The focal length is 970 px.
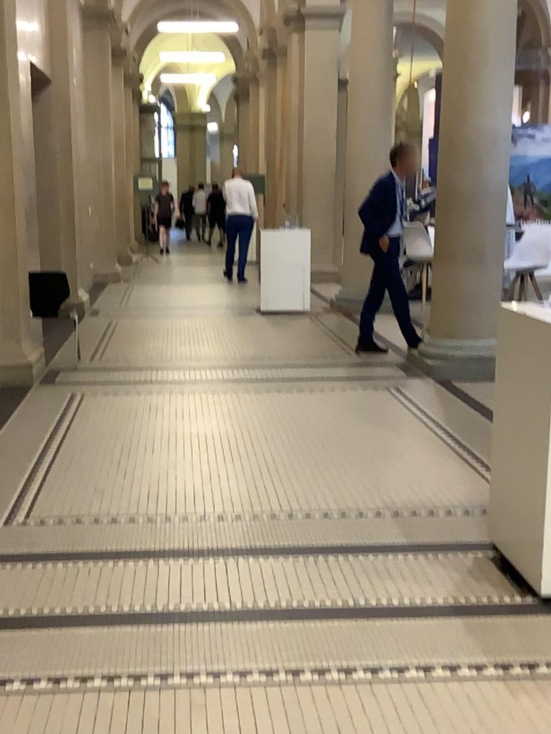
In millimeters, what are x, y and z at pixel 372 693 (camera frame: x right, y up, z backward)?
(286, -972, -2883)

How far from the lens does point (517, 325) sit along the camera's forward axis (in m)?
3.76

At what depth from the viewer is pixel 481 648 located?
3170 mm

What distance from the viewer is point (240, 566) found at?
12.6ft

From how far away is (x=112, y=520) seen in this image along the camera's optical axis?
4308mm

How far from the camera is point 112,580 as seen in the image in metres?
3.68

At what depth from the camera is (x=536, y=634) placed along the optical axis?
3277 millimetres

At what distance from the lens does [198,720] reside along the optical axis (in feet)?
8.86

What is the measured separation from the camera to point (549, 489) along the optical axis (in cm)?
337

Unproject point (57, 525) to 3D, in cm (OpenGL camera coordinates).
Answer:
(-97, -71, -425)

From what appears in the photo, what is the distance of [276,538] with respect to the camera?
413 cm
